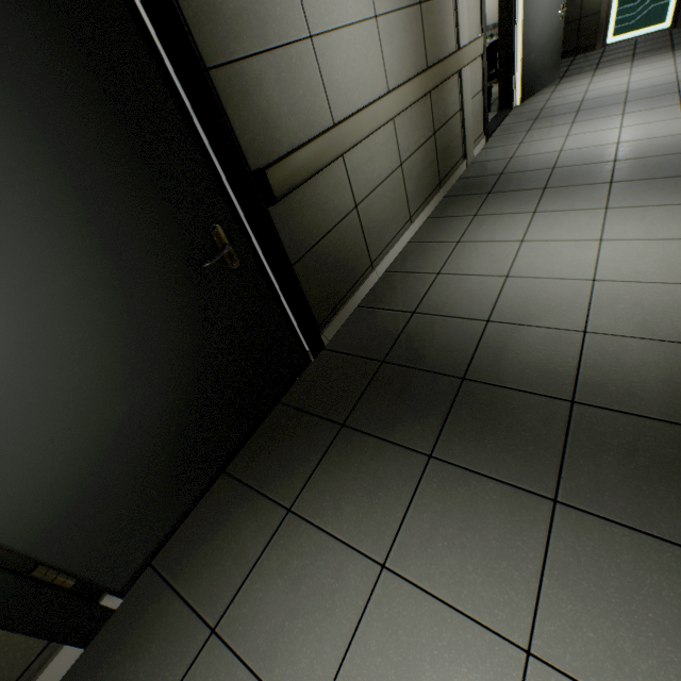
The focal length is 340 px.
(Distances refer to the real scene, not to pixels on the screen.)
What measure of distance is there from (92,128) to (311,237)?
3.96ft

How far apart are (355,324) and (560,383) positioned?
133 centimetres

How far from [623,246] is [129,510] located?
3.24m

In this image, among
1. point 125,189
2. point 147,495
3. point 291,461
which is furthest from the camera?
point 291,461

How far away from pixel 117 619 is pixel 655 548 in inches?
82.3

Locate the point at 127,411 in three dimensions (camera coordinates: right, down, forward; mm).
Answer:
(-885, 294, 1413)

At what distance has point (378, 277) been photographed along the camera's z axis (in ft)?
9.53

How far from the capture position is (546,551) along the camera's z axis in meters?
1.20

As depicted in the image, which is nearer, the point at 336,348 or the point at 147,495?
the point at 147,495

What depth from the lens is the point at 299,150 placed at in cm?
191

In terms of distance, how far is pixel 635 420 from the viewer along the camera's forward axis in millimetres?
1441

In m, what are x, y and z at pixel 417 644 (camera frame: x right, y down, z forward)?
(0.25, 1.00, 1.12)

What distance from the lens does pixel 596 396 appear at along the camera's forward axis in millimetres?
1571

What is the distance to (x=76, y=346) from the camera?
1.23 metres

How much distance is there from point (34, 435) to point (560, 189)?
4.03 metres

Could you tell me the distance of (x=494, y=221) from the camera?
3.05 m

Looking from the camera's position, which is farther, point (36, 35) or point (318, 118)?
point (318, 118)

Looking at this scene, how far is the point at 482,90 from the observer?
14.3ft

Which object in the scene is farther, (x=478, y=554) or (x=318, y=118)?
(x=318, y=118)

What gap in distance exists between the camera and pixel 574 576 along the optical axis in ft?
3.72

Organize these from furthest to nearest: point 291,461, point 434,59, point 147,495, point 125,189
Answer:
point 434,59
point 291,461
point 147,495
point 125,189

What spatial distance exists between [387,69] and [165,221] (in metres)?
2.23

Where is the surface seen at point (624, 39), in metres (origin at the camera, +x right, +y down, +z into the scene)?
(5.80, -6.15, 6.97)
